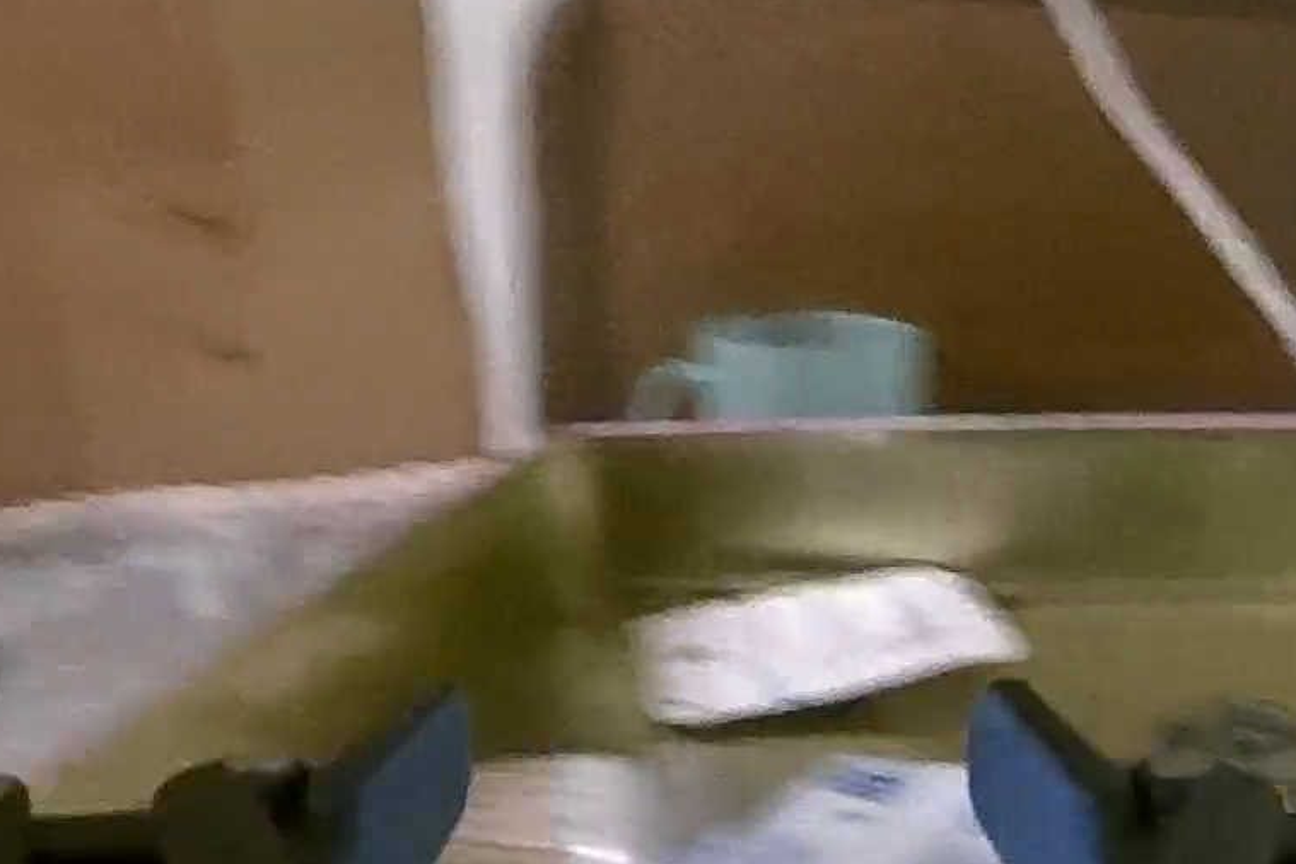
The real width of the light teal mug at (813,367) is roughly 41 mm.
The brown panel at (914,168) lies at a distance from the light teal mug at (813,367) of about 92 mm.
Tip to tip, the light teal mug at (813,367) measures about 112 mm.
